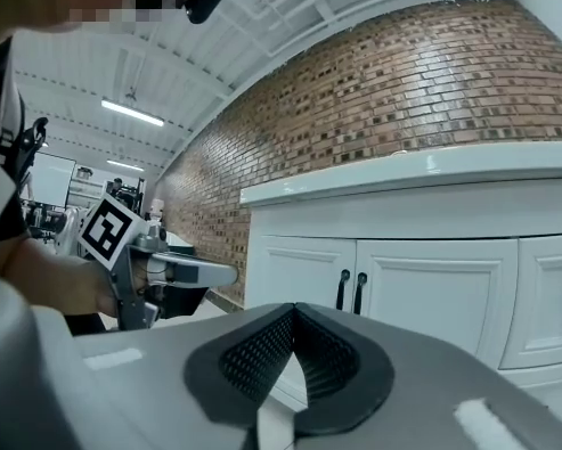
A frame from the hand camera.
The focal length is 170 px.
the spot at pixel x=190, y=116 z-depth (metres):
2.976
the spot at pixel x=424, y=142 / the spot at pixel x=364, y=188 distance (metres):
0.620
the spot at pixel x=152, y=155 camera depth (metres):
4.394
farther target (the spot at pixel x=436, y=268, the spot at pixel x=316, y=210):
spot at pixel x=316, y=210
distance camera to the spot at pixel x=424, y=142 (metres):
0.573
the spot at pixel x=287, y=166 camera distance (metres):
1.146
